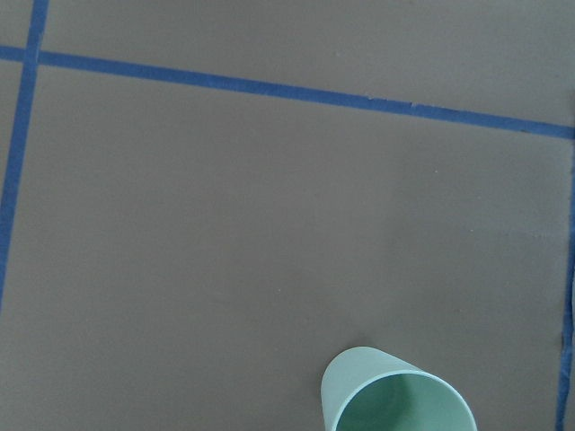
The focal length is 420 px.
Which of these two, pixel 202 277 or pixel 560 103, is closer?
pixel 202 277

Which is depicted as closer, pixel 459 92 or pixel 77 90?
pixel 77 90

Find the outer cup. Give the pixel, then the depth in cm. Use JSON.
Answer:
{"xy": [396, 400], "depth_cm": 28.5}

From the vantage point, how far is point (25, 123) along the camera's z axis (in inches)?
11.09

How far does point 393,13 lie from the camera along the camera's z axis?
0.310m

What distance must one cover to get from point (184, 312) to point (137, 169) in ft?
0.341

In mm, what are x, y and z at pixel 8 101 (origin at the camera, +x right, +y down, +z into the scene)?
(-189, -79, 281)

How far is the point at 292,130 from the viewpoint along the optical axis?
0.299 meters

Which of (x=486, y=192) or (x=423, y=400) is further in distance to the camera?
(x=486, y=192)

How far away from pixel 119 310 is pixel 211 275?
65 mm

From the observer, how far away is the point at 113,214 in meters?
0.285

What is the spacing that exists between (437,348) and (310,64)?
22.5cm

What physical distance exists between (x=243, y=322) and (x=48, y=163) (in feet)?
0.563

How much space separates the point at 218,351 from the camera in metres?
0.287

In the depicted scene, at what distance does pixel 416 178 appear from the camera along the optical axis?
305mm

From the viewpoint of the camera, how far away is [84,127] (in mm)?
286

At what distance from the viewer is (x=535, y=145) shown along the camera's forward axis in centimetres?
31.5

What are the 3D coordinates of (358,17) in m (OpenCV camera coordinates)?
(0.053, -0.147, 0.307)
